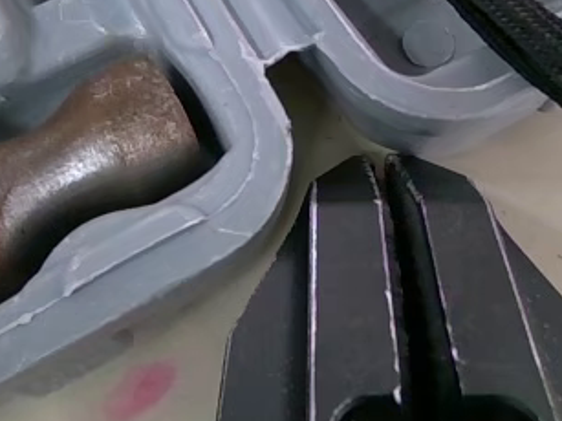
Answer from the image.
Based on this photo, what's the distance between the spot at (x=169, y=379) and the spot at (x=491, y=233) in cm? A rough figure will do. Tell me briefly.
~5 centimeters
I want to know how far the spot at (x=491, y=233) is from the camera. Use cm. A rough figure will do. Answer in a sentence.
It's roughly 8 centimeters from the lens.
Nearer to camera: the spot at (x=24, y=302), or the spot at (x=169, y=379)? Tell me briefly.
Looks like the spot at (x=24, y=302).
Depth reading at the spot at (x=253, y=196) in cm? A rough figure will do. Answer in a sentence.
The spot at (x=253, y=196) sits about 8 centimeters away.
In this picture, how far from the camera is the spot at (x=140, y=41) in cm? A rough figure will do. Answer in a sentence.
I'd estimate 10 centimeters.
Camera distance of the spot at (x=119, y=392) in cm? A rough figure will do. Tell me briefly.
Roughly 10 centimeters.
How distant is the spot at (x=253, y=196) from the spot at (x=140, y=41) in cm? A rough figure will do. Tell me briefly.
About 3 centimeters.
